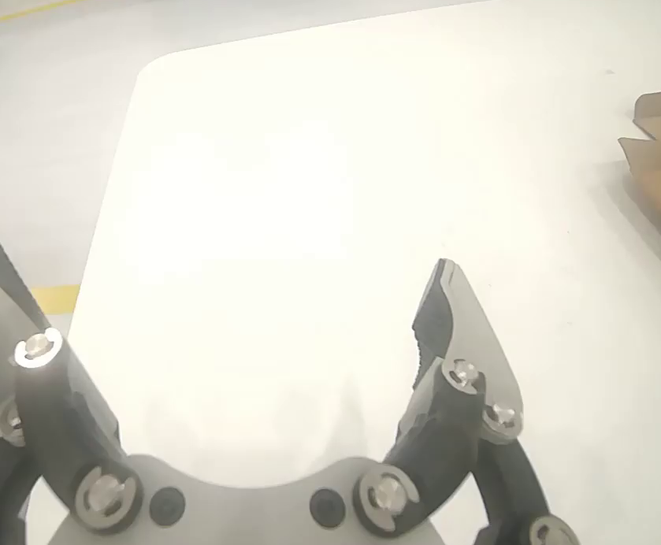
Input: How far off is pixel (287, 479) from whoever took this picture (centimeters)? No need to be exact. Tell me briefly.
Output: Pixel (287, 479) sits 21 centimeters from the camera.
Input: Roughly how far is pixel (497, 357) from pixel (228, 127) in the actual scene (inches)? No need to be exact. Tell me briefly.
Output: Measured point to point, pixel (497, 357) and pixel (228, 127) are 14 inches apart.
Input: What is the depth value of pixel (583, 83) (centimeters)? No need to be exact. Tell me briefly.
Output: Along the camera's viewing axis, pixel (583, 83) is 41 centimeters out.
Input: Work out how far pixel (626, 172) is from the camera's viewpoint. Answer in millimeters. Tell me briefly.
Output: The depth of pixel (626, 172) is 341 millimeters.
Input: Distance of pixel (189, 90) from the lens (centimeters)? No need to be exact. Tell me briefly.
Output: Seen from the camera, pixel (189, 90) lies at a depth of 42 centimeters.
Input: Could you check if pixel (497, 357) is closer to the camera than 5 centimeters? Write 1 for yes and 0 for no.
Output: 0
